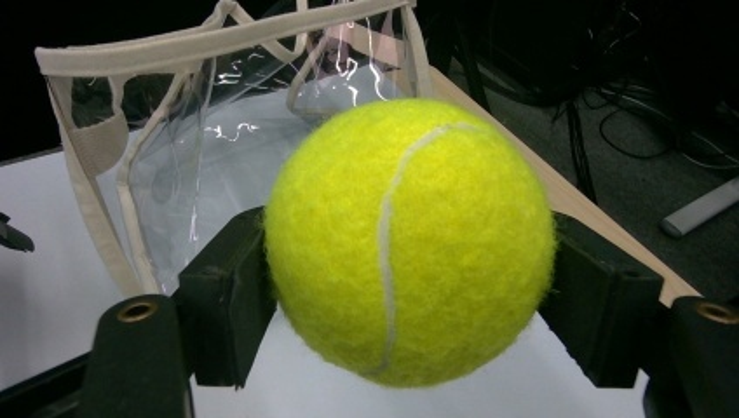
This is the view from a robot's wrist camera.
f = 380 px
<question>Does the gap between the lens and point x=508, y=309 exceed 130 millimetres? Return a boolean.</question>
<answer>False</answer>
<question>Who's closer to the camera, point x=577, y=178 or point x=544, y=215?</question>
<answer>Point x=544, y=215.</answer>
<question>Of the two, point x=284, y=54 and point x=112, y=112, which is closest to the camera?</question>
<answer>Point x=112, y=112.</answer>
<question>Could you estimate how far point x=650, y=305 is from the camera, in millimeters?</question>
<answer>67 millimetres.</answer>
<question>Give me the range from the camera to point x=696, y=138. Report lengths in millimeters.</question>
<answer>1490 millimetres.</answer>
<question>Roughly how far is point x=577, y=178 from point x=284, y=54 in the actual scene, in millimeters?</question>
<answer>1296 millimetres.</answer>
